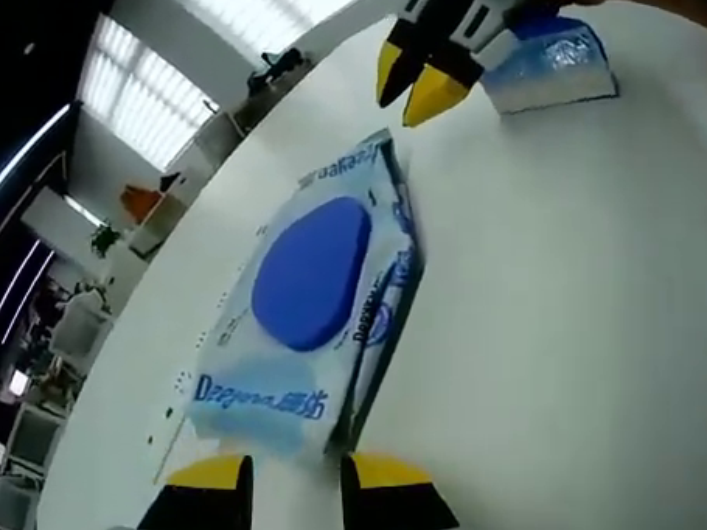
### Range to the point at (566,420) in millimeters?
The point at (566,420) sits about 83mm away.

### Guess how far the point at (547,193) is from the lens. Use millimeters.
Approximately 146mm.

### Could you estimate how far the point at (351,104) is from the camera in millimeters?
Maybe 447mm.

### How far is the point at (474,509) from where the picture was taken in millimeters?
81mm from the camera.

### what is distance between the point at (566,420) and the point at (31,269)
Use millimeters.
They're about 5698mm apart.

### Check which of the point at (418,151) and the point at (300,122) is farther from the camera.
the point at (300,122)

### From where this photo was taken, how far away is the point at (31,269) in millimeters?
3146mm or so.

